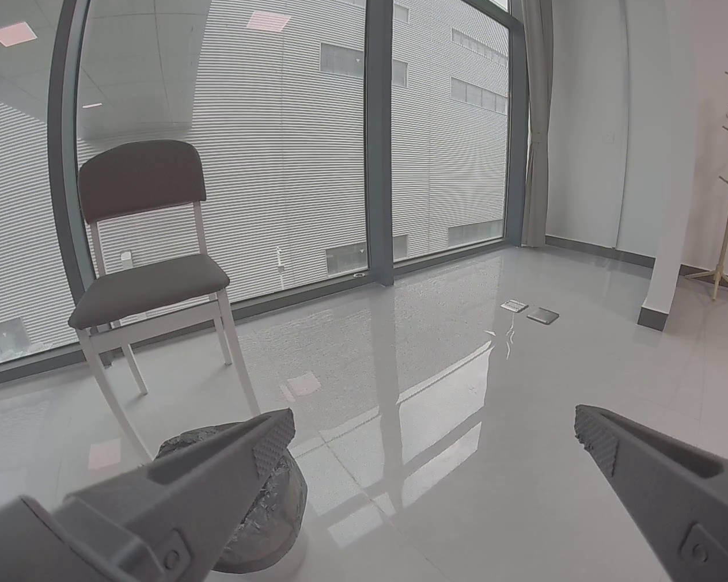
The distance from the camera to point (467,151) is 200 centimeters.
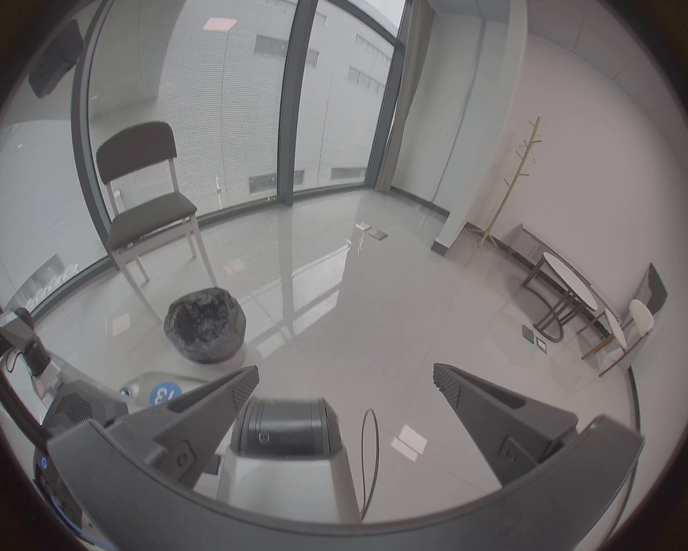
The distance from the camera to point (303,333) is 78 centimeters.
